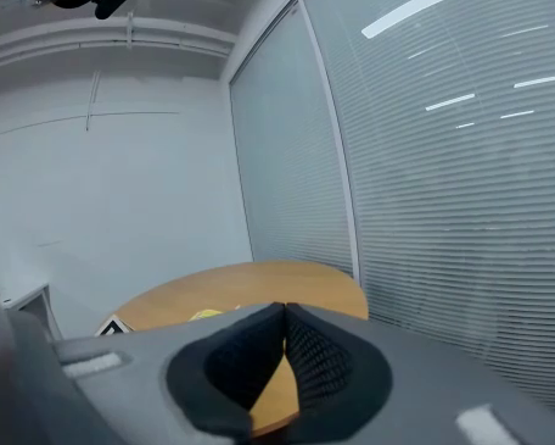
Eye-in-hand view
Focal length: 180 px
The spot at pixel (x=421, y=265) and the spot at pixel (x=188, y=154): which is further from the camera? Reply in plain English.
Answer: The spot at pixel (x=188, y=154), I'd say.
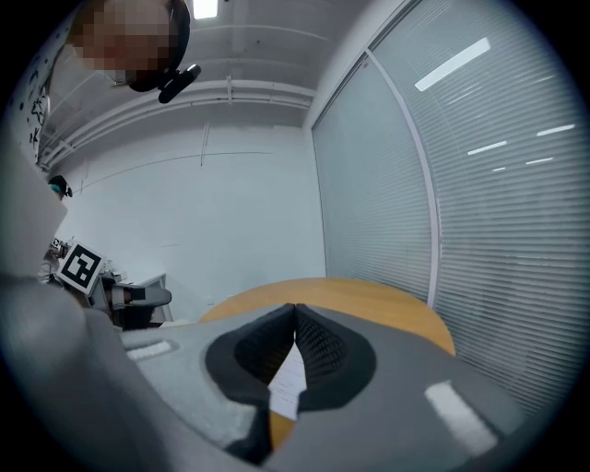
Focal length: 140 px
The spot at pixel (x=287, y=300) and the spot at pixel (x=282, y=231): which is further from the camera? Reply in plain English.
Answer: The spot at pixel (x=282, y=231), I'd say.
